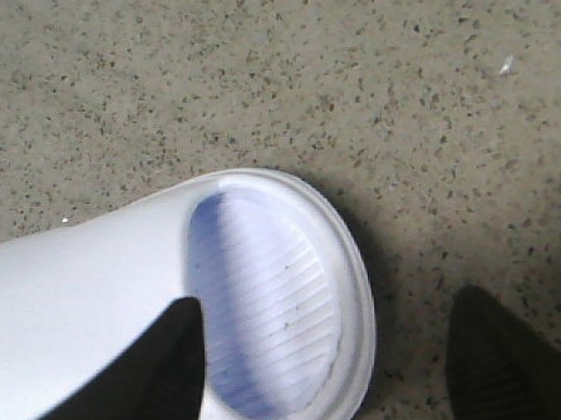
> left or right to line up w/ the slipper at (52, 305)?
Left.
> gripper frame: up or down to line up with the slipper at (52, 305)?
Down.
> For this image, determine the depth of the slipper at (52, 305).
Approx. 18.9 centimetres.
